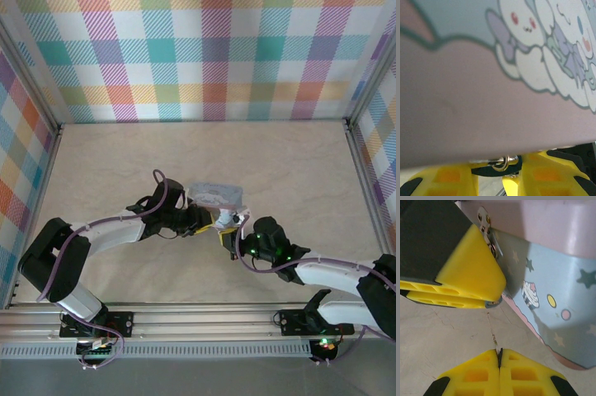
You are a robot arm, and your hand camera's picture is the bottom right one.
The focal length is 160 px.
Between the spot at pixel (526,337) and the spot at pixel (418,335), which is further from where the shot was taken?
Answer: the spot at pixel (418,335)
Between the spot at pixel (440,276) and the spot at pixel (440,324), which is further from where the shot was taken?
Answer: the spot at pixel (440,324)
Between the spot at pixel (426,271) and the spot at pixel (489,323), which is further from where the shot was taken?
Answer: the spot at pixel (489,323)
